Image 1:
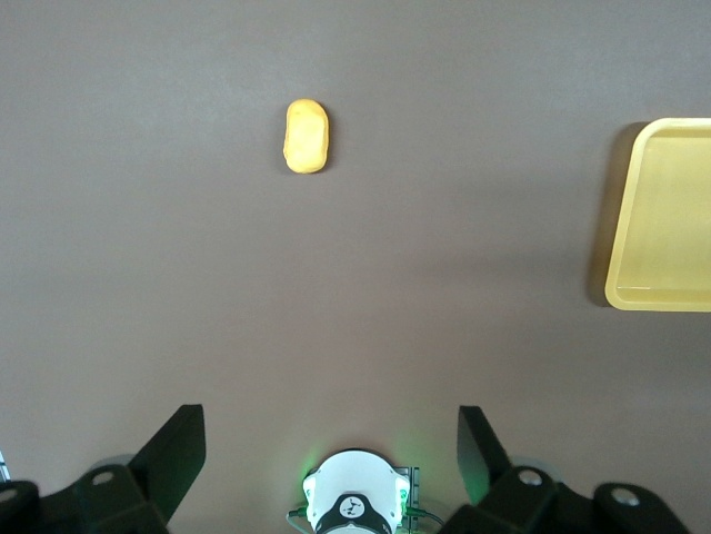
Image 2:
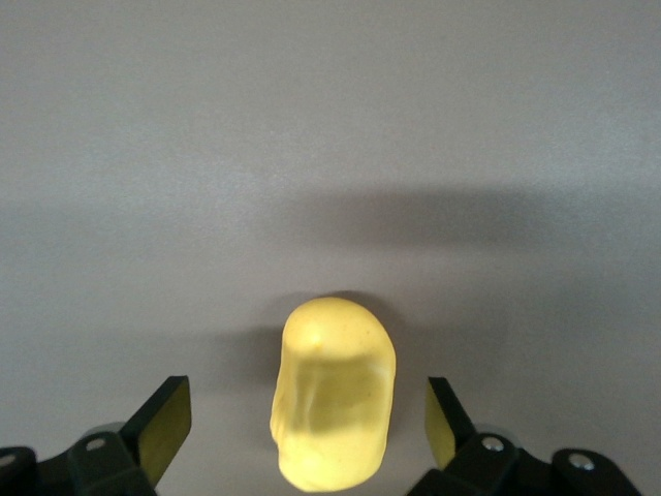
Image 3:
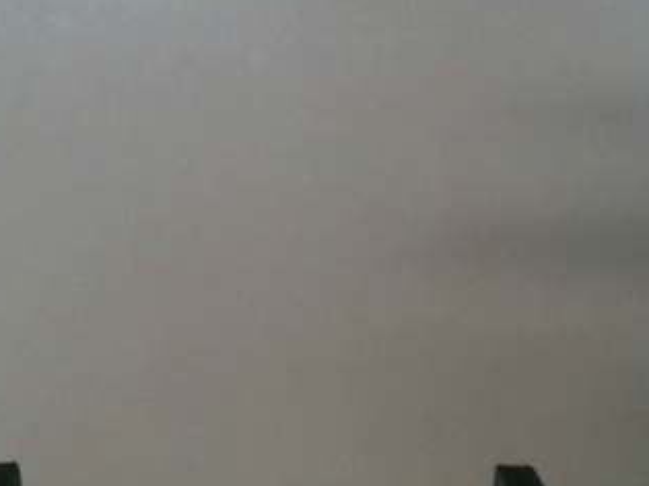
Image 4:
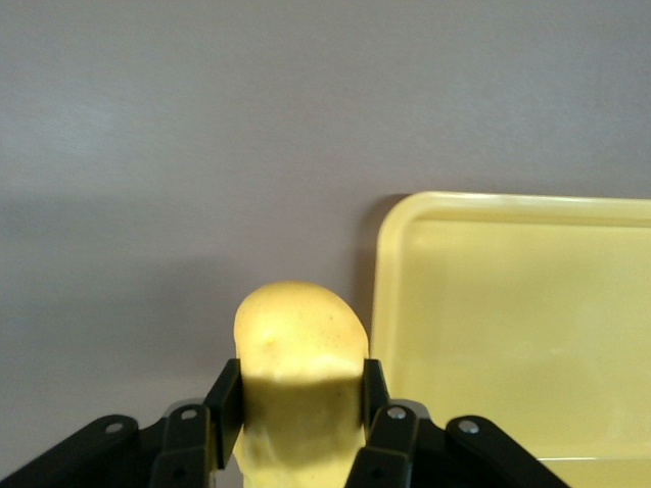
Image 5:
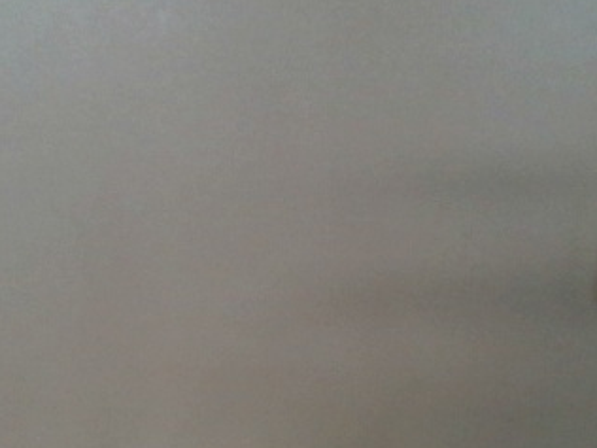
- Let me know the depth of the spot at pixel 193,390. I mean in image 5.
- The depth is 67.5 cm.
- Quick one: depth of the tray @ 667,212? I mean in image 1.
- Roughly 58.8 cm from the viewpoint.
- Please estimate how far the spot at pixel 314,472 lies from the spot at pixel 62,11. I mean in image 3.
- approx 42.3 cm
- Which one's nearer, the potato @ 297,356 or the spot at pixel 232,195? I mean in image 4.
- Should be the potato @ 297,356.
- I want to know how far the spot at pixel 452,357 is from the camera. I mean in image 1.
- Close to 67.2 cm.
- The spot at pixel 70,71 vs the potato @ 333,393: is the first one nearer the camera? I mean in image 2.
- no
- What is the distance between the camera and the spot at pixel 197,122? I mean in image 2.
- About 19.8 cm.
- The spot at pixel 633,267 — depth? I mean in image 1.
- That's 61.6 cm.
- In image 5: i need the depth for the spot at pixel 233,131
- The spot at pixel 233,131 sits about 62.7 cm away.
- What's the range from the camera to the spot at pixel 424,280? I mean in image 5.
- 65.8 cm or so.
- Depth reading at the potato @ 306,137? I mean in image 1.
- 53.6 cm, roughly.
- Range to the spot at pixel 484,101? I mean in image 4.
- Somewhere near 29.0 cm.
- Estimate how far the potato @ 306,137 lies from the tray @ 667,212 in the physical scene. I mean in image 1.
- They're about 50.2 cm apart.
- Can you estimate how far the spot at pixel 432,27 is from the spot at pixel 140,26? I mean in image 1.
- About 37.8 cm, straight-line.
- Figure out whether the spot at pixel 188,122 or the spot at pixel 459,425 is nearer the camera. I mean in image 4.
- Should be the spot at pixel 459,425.
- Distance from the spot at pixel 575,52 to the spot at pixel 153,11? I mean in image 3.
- I get 31.2 cm.
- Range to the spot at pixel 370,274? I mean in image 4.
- Estimated at 31.0 cm.
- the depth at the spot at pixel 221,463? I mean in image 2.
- Its depth is about 21.9 cm.
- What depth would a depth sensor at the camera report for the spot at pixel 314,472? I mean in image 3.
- It's roughly 67.9 cm from the lens.
